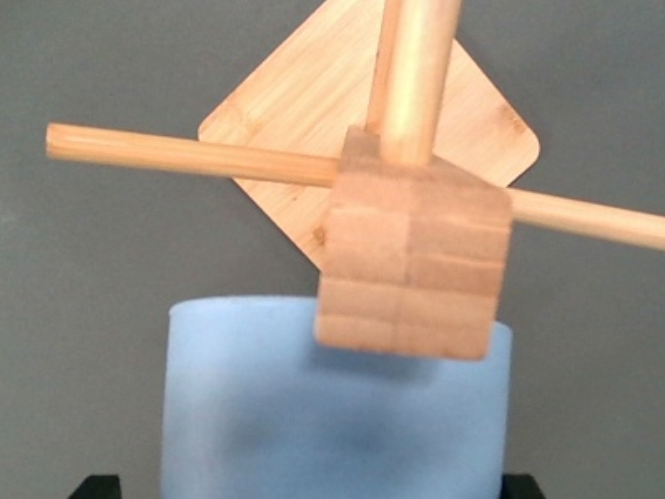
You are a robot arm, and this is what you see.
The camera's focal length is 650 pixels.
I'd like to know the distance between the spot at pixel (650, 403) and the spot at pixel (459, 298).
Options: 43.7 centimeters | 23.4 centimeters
43.7 centimeters
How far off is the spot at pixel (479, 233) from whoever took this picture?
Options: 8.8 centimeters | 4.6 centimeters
8.8 centimeters
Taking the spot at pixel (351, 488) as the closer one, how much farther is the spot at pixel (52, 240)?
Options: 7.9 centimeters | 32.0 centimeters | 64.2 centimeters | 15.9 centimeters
32.0 centimeters
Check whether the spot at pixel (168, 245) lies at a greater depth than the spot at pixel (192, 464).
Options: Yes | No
Yes
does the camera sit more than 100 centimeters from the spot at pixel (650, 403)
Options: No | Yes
No
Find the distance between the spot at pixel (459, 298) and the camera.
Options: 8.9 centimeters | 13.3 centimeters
8.9 centimeters
